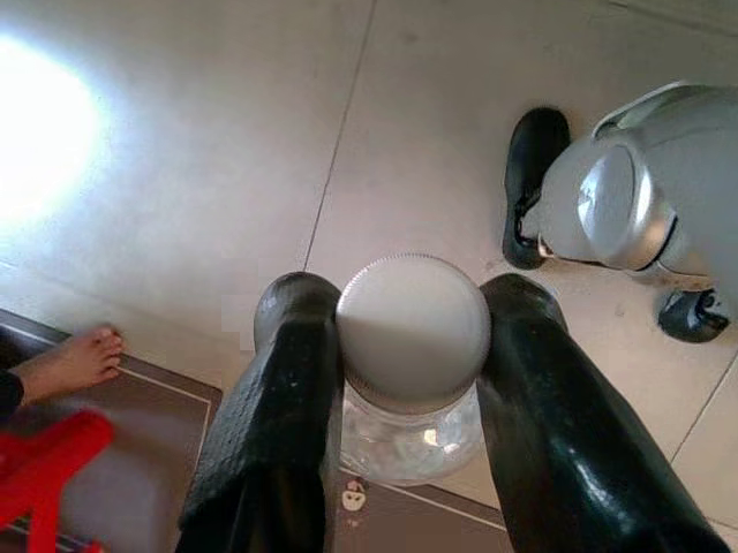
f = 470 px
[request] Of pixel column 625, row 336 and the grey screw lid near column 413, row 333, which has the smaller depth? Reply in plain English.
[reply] The grey screw lid near column 413, row 333, it seems.
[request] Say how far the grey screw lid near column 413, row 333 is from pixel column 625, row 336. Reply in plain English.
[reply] That's roughly 650 millimeters.
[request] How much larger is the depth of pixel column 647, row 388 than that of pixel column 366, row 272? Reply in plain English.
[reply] 561 millimeters behind.
